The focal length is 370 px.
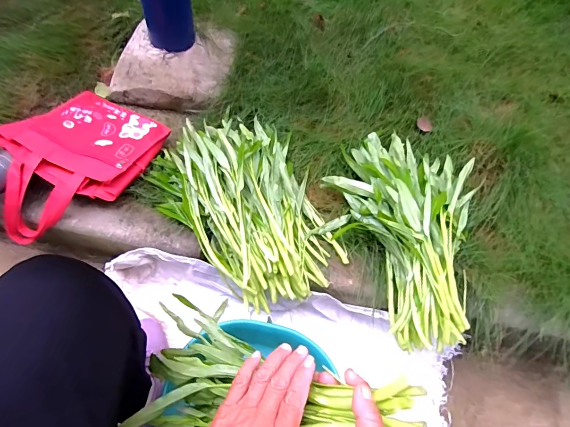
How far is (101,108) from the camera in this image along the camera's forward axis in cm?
86.1

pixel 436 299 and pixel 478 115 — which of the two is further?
pixel 478 115

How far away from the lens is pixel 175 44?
0.950 meters

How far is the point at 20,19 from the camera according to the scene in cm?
104.1

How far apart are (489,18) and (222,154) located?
1040 millimetres

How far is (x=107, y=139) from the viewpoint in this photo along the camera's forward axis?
793 millimetres

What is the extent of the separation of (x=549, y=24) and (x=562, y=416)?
43.92 inches

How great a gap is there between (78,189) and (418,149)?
786 millimetres

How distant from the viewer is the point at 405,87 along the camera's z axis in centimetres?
100.4

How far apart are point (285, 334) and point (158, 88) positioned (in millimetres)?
695

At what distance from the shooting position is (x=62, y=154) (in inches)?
28.10

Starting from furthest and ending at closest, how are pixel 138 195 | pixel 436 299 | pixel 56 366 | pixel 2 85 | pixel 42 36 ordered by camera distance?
pixel 42 36 > pixel 2 85 > pixel 138 195 > pixel 436 299 > pixel 56 366

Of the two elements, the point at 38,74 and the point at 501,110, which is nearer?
the point at 38,74

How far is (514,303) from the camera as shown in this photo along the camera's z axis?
2.380ft

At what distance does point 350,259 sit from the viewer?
749mm

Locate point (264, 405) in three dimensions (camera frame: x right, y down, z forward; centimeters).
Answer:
(-2.0, 17.7, 33.7)

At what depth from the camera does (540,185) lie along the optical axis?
920 millimetres

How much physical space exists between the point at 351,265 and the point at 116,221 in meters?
0.492

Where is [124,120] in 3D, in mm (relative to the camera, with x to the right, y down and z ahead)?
(-389, -226, 860)

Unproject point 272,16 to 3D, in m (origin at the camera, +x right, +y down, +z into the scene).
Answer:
(-0.038, -0.557, 1.040)

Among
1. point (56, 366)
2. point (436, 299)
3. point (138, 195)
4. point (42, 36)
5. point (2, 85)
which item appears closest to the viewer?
point (56, 366)

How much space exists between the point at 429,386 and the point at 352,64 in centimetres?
83.8

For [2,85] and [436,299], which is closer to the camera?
[436,299]
